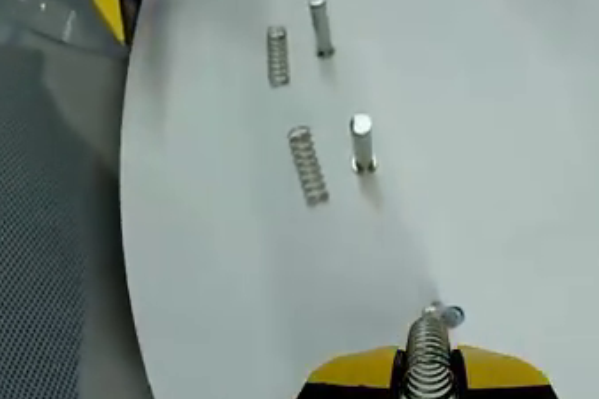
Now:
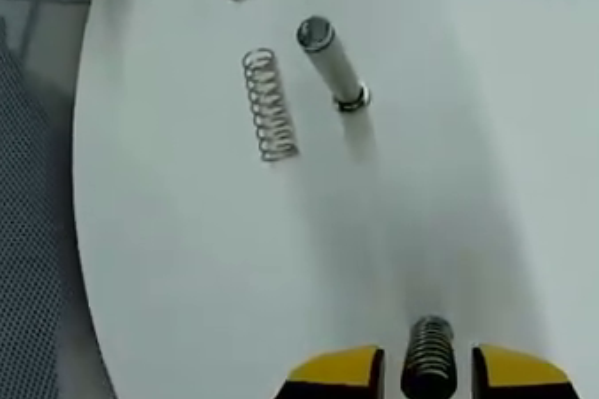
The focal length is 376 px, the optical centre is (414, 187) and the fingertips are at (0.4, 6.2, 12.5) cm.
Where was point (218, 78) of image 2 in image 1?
[260, 149]
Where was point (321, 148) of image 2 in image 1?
[346, 197]
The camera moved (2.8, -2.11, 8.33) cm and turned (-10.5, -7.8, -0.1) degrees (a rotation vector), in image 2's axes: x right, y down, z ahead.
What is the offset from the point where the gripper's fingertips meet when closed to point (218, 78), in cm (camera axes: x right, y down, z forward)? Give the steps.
Match in image 1: (260, 149)
Lens distortion: too large to triangulate
Depth ≈ 16.4 cm
Right of the camera ≈ -9.8 cm
Down from the camera ≈ -5.4 cm
From the fingertips = (right, down, depth) - fingertips = (-9.8, -5.4, 16.4) - (0.4, 6.2, 12.5) = (-10.2, -11.6, 3.9) cm
Is that point where the fingertips would close? no
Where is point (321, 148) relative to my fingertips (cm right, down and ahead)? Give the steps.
Match in image 1: (346, 197)
Lens distortion: small
Without the rotation = (346, 197) rotated by (10.5, 7.8, 0.1) degrees = (398, 128)
Shift in x = 398 - 321 = 77 px
Pixels from centre = 398 - 414 = -16 px
Depth = (focal length * move right - pixels from centre * move ahead) / shift = (376 * 2.8 - (-16) * 8.33) / 77 = (1052.8 - (-133.28)) / 77 = 1186.08 / 77 = 15.4 cm
Right of the camera = (x - centre x) * depth / focal length = (321 - 414) * 15.4 / 376 = -3.8 cm
Down from the camera = (y - centre y) * depth / focal length = (148 - 187) * 15.4 / 376 = -1.6 cm
From the fingertips = (right, down, depth) - fingertips = (-3.8, -1.6, 15.4) - (0.4, 6.2, 12.5) = (-4.2, -7.8, 2.9) cm
Is that point where the fingertips would close? no
